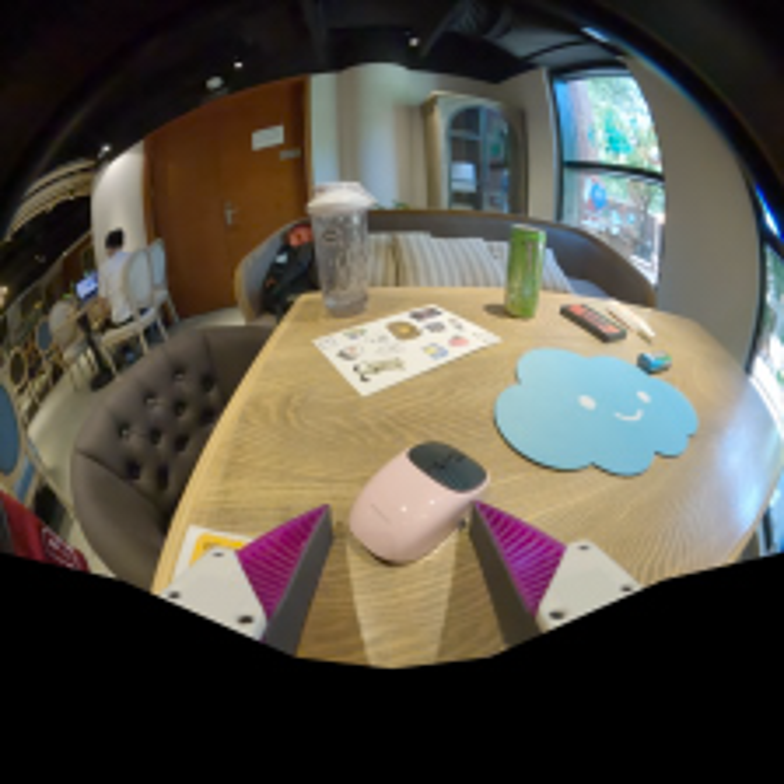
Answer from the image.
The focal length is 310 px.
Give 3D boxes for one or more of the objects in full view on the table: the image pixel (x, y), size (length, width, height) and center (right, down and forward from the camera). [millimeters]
- pink computer mouse: [418, 498], [91, 58, 33], [19, 73, 193] mm

